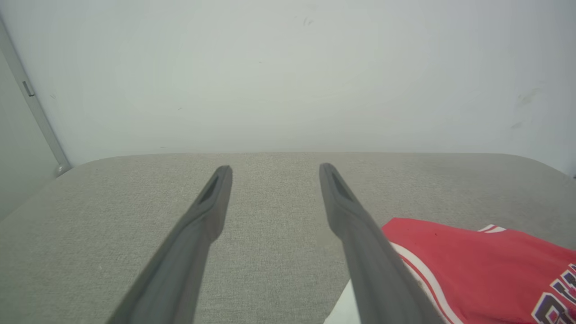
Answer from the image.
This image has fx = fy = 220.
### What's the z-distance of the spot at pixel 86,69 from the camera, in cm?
Depth: 49.4 centimeters.

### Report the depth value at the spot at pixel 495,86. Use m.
It's roughly 0.630 meters from the lens.

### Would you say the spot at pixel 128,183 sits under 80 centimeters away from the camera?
yep

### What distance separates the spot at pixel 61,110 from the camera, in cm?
53.3 centimeters, roughly.

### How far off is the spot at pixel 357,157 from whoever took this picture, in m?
The camera is 0.466 meters from the spot at pixel 357,157.

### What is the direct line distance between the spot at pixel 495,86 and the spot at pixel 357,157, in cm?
Looks like 54.1 centimeters.

